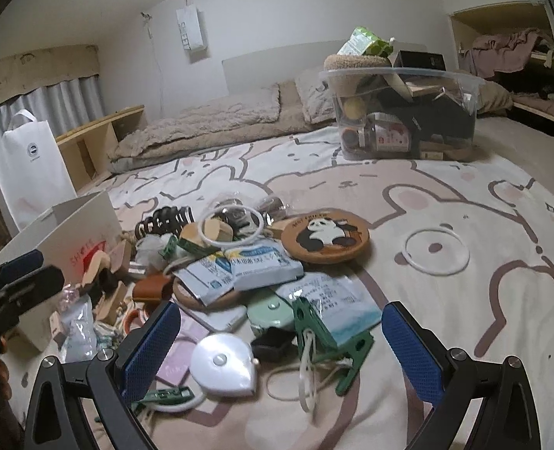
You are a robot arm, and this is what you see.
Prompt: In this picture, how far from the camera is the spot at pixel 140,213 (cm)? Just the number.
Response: 51.4

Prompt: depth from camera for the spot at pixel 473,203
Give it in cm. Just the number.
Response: 26.5

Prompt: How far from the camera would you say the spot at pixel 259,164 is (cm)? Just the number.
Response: 58.2

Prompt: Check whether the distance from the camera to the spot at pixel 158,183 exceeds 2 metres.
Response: no

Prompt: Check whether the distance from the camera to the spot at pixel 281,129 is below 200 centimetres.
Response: yes

